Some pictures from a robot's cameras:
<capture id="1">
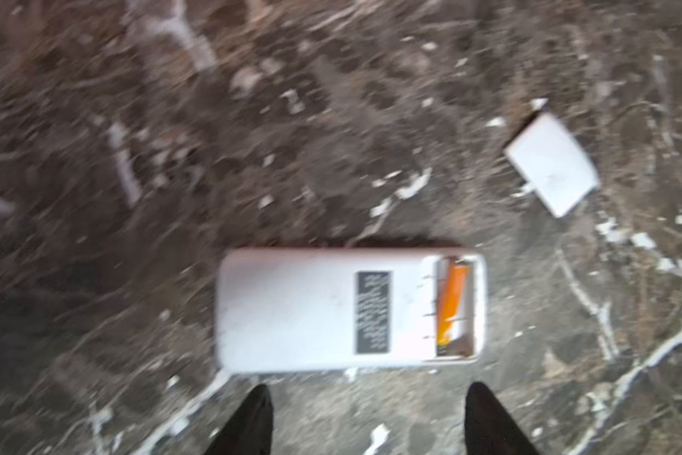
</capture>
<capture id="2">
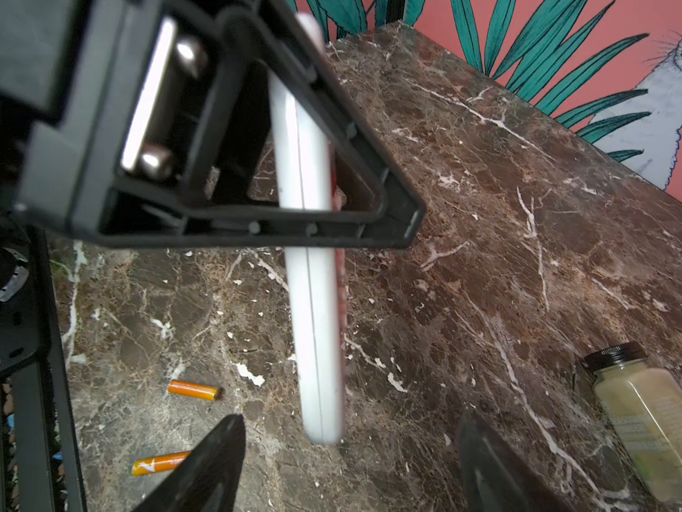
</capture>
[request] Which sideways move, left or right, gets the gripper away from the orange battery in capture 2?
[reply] right
